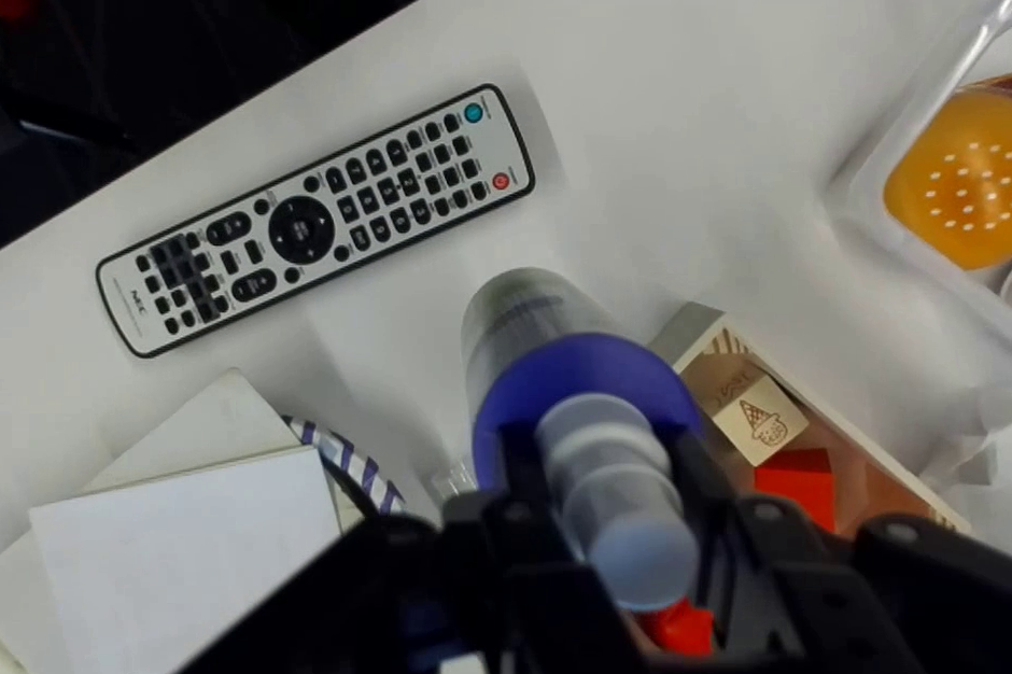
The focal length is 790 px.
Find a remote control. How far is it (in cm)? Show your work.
Pixel: (435, 170)
Edges: (109, 311), (518, 133)
Apparent span = √((518 − 109)² + (311 − 133)²) = 446 px
Actual span ≈ 20.4 cm
Depth = focal length × actual span / apparent span = 790 × 20.4 / 446 = 36.1 cm
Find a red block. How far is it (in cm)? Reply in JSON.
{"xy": [793, 475], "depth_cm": 34.8}
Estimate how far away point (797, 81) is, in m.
0.354
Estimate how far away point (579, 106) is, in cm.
36.1
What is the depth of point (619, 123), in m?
0.361
